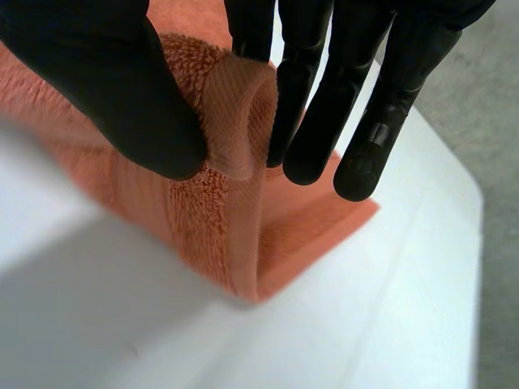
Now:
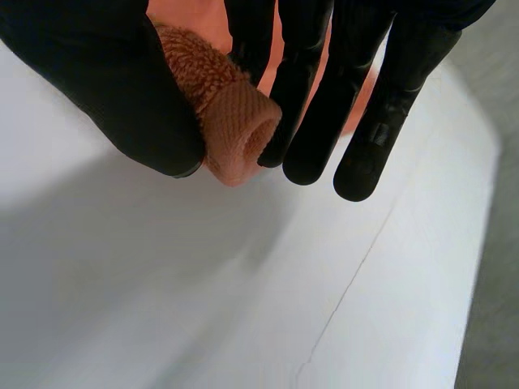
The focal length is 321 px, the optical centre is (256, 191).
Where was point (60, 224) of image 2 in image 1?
[110, 302]
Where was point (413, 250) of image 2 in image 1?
[416, 305]
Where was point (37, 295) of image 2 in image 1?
[92, 372]
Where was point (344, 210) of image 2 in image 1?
[351, 270]
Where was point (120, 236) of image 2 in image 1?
[160, 310]
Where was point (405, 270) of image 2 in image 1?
[411, 326]
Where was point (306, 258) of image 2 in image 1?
[321, 320]
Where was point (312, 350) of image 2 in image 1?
out of view
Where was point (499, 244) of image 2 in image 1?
[494, 289]
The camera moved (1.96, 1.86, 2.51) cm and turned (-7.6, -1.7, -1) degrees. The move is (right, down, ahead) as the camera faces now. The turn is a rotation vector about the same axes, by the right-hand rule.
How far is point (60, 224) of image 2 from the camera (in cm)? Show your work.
Match in image 1: (110, 302)
Lens distortion: small
Corrected for the turn = (110, 302) rotated by (7.6, 1.7, 1) degrees = (125, 253)
Shift in x = 125 - 60 = 65 px
Pixels from centre = 125 - 256 = -131 px
Depth = (focal length * move right - pixels from centre * move ahead) / shift = (321 * 1.96 - (-131) * 2.51) / 65 = (629.16 - (-328.81)) / 65 = 957.97 / 65 = 14.7 cm
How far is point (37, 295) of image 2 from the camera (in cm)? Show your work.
Match in image 1: (92, 372)
Lens distortion: small
Corrected for the turn = (92, 372) rotated by (7.6, 1.7, 1) degrees = (111, 315)
Shift in x = 111 - 37 = 74 px
Pixels from centre = 111 - 256 = -145 px
Depth = (focal length * move right - pixels from centre * move ahead) / shift = (321 * 1.96 - (-145) * 2.51) / 74 = (629.16 - (-363.95)) / 74 = 993.11 / 74 = 13.4 cm
